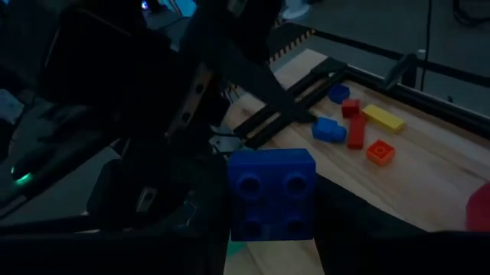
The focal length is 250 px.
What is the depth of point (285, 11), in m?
2.790
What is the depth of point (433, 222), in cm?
32.8
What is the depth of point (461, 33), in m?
1.625
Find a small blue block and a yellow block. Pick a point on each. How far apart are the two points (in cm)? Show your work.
Small blue block: at (339, 92), depth ≈ 51.8 cm
Yellow block: at (377, 114), depth ≈ 45.4 cm
Offset across the image ≈ 6.8 cm
Depth offset = 51.8 − 45.4 = 6.4 cm
Total distance = √(offset across the image² + depth offset²) = √(6.8² + 6.4²) = 9.3 cm
